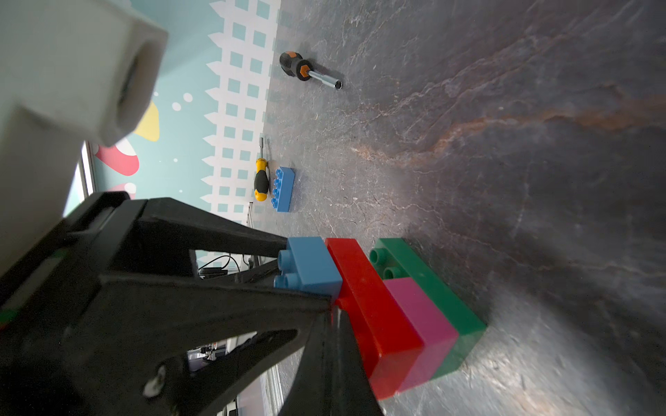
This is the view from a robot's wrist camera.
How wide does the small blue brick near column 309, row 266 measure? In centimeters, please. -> About 3.0 centimeters, judging by the image.
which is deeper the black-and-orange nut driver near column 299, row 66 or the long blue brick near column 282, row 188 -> Looks like the long blue brick.
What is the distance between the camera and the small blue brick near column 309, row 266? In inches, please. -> It's roughly 4.2 inches from the lens.
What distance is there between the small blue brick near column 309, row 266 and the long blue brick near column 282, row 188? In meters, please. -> Approximately 0.283 meters.
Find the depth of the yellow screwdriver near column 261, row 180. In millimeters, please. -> Maybe 537 millimeters.
